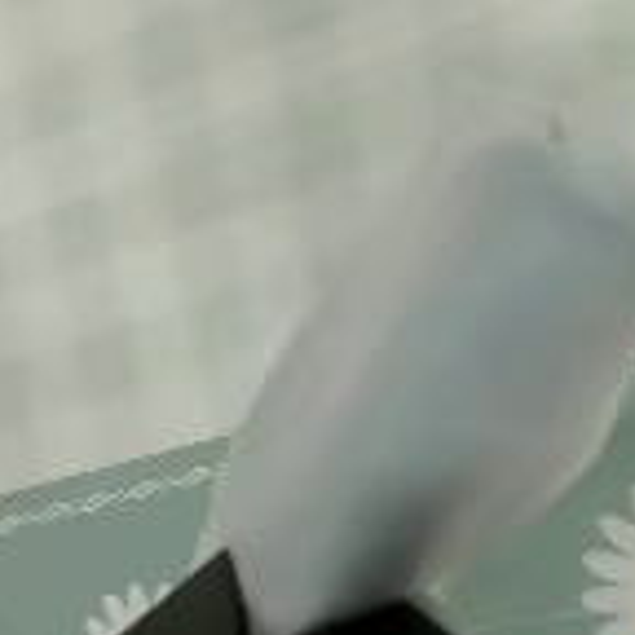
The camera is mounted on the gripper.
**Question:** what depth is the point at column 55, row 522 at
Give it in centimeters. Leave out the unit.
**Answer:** 65.0

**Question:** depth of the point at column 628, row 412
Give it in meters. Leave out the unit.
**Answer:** 0.517

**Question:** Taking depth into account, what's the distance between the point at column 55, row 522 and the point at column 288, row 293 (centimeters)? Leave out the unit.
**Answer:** 22.5

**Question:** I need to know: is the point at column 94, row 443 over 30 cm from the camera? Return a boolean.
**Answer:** True

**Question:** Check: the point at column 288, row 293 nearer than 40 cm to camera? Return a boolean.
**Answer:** False

